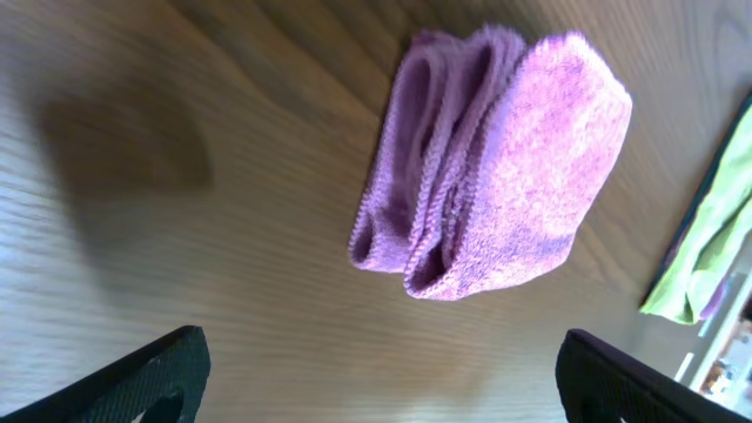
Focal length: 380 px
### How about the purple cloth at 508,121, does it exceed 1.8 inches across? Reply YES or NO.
YES

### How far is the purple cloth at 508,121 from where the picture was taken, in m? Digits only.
0.142

